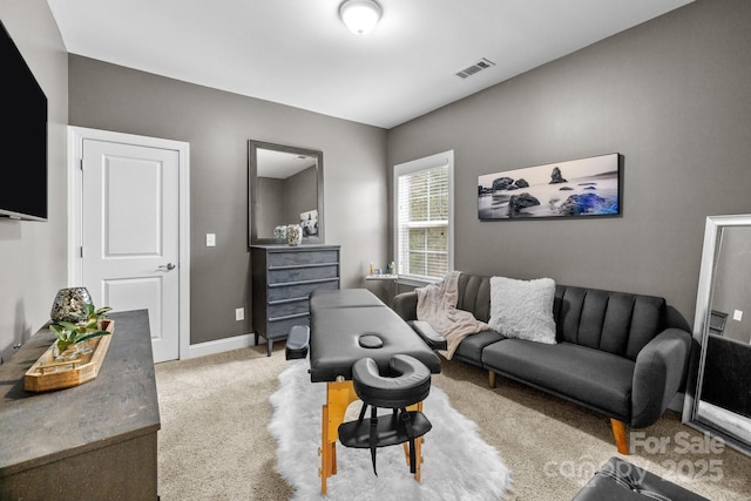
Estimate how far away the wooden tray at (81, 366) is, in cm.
109.8
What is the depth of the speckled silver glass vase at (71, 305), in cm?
172.5
